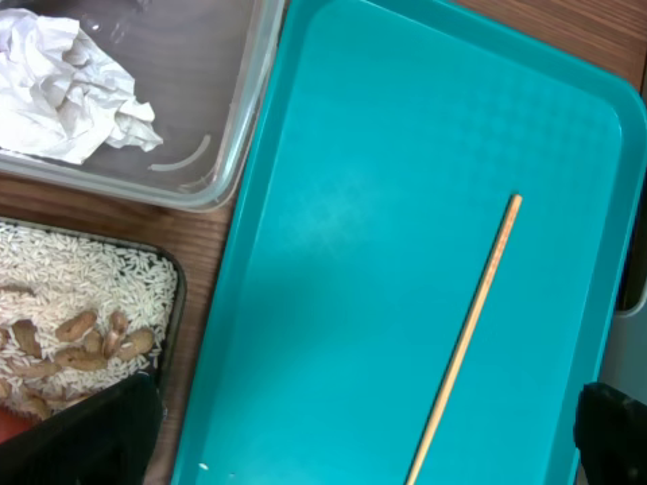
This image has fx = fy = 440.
Question: How far is the chopstick at pixel (489, 271) from the end effector fingertips? (Unit: cm) No need to be exact. Reply in plain English.
Answer: 26 centimetres in a straight line.

